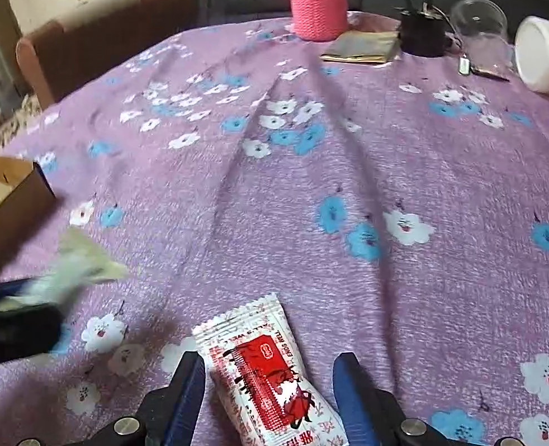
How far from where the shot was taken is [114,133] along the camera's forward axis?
0.992ft

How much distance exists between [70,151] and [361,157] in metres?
0.28

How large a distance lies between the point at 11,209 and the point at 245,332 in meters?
0.21

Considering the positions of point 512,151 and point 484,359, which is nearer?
point 484,359

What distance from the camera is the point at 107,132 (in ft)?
1.02

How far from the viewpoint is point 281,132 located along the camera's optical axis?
241 millimetres

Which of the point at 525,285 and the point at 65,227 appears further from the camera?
the point at 65,227

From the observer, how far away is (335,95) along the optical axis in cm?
27.7

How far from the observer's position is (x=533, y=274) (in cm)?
13.3

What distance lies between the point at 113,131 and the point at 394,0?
1.21 m

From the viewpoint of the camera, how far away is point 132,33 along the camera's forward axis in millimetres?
1320

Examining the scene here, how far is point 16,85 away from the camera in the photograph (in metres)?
2.40

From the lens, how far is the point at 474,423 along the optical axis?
0.09 meters

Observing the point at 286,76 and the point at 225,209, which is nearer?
the point at 225,209

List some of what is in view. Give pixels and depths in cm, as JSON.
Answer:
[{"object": "pale packet", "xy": [82, 271], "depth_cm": 11.7}, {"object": "purple flowered tablecloth", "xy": [440, 176], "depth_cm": 19.0}, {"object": "red-and-white snack packet", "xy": [266, 377], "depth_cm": 11.8}]

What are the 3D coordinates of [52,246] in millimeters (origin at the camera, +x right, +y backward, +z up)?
(-154, -204, -12)

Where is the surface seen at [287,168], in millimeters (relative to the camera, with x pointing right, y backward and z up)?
(8, -212, 34)

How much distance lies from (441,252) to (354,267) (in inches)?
1.82
